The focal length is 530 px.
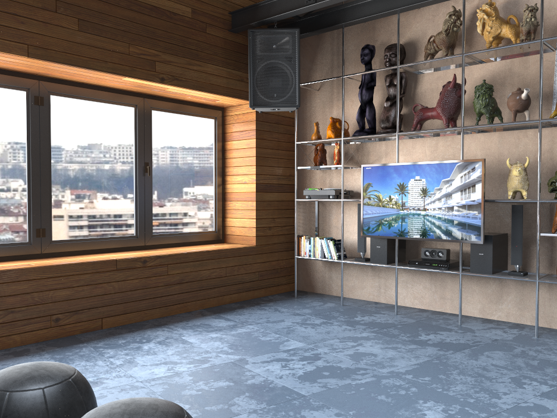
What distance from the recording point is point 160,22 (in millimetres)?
4384

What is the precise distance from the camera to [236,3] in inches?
198

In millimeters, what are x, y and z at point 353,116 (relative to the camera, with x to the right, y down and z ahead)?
(748, -920, 5270)

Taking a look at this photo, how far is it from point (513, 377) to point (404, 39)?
317cm

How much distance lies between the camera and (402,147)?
4922 millimetres

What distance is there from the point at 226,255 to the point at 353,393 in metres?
2.49

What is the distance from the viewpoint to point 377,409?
251 cm

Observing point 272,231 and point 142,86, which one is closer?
point 142,86

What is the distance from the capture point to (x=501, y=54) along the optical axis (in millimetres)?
4201

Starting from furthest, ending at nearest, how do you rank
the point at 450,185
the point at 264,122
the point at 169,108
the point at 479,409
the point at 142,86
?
the point at 264,122 > the point at 169,108 > the point at 142,86 > the point at 450,185 > the point at 479,409

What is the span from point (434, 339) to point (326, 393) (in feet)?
4.44

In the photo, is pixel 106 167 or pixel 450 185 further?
pixel 106 167

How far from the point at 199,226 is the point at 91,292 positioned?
1.58 m

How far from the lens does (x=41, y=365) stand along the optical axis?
1.70 m

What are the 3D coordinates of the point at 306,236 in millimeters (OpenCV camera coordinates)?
(277, 272, 5291)

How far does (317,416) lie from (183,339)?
5.13ft

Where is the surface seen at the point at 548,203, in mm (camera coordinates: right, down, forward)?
(2087, -43, 4114)

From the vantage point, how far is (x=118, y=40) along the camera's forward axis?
409cm

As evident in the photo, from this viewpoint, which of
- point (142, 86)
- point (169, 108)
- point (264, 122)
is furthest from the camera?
point (264, 122)

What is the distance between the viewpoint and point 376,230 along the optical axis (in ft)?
15.0

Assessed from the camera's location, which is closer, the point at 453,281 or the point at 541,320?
the point at 541,320

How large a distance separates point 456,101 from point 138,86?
264cm

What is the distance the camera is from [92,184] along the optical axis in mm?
4444
